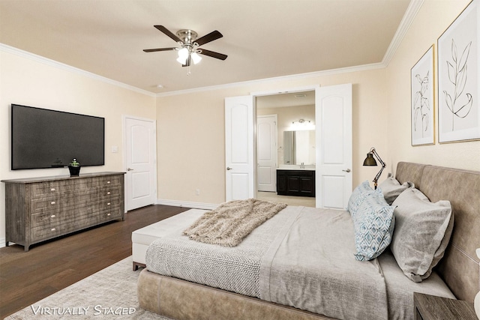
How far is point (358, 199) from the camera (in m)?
2.361
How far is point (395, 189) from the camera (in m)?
2.023
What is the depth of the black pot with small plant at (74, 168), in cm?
367.4
